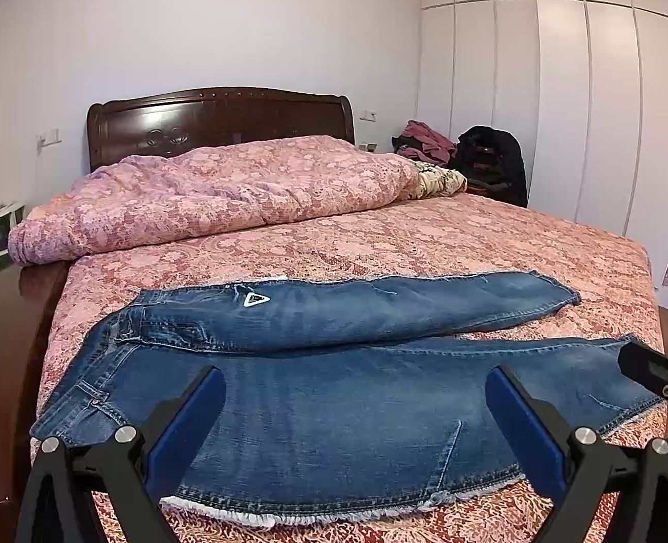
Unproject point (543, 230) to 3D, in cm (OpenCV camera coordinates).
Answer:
(79.2, -16.4, 100.1)

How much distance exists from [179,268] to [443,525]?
62.5cm

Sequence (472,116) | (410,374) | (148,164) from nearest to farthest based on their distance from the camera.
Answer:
(410,374), (148,164), (472,116)

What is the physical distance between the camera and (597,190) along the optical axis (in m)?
1.58

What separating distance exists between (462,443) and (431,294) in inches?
10.49

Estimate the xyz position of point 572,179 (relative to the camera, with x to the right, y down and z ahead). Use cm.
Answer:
(168.2, -67.8, 170.6)

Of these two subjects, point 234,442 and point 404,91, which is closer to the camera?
point 234,442

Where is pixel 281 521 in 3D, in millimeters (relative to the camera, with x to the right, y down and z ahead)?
(-38, 167, 161)

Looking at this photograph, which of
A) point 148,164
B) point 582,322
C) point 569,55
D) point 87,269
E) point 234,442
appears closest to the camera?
point 234,442

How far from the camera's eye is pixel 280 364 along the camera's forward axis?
33.2 cm

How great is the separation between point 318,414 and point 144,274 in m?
0.50

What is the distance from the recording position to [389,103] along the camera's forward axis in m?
2.49

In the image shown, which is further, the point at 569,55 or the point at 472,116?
the point at 472,116

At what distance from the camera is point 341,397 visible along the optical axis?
11.52 inches

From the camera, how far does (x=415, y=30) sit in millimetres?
2351

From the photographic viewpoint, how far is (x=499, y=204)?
1.36 m

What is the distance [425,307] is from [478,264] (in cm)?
30.2

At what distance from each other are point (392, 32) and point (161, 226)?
8.935ft

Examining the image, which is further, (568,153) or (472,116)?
(472,116)

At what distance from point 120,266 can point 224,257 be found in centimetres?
25.4

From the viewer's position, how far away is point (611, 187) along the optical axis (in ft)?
4.87

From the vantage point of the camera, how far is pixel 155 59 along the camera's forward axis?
131.9cm

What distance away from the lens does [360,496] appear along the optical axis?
0.615 feet
